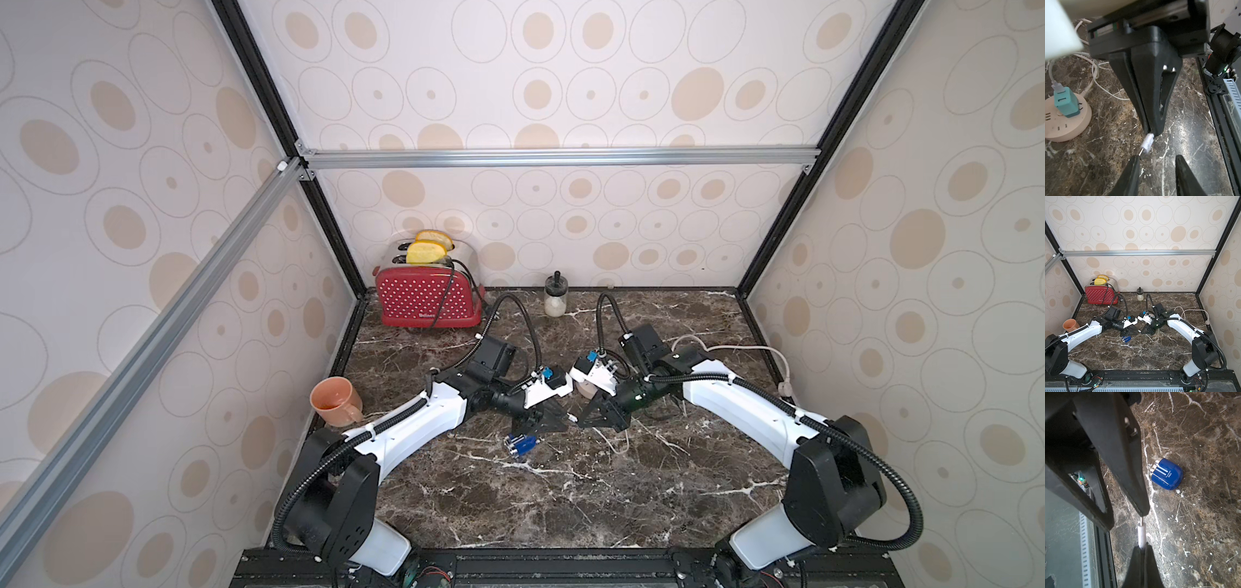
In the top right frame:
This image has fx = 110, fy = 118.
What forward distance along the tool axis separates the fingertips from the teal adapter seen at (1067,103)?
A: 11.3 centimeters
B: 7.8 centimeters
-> A: 11.3 centimeters
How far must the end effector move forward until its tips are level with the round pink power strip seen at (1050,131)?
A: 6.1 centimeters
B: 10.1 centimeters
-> B: 10.1 centimeters
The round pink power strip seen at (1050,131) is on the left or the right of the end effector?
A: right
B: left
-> B: left
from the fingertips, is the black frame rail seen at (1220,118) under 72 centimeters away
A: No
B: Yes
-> B: Yes
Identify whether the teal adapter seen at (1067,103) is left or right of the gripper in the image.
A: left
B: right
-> A: left
